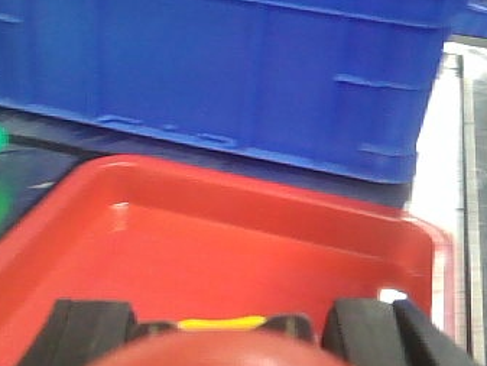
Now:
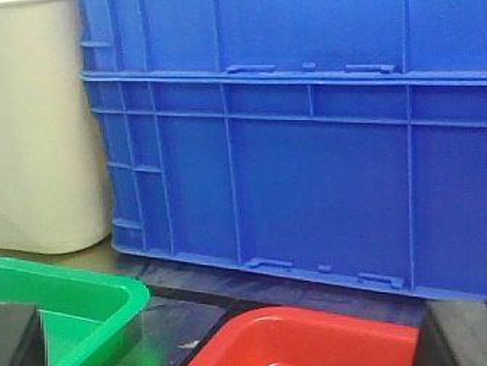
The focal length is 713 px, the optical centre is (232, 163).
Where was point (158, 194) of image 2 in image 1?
[14, 44]
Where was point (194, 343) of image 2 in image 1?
[46, 184]
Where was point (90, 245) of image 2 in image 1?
out of view
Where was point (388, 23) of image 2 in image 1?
out of view
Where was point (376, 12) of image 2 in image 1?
out of view
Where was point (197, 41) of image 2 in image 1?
out of view
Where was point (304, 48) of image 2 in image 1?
out of view
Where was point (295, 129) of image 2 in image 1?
out of view
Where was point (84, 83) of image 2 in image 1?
out of view
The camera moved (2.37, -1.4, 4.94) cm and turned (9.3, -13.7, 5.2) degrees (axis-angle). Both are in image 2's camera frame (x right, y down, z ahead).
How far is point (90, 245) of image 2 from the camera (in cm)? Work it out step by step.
In image 1: out of view, so can't triangulate
Estimated depth ≈ 66.4 cm
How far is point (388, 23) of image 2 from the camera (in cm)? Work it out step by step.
In image 1: out of view, so can't triangulate
Estimated depth ≈ 47.0 cm
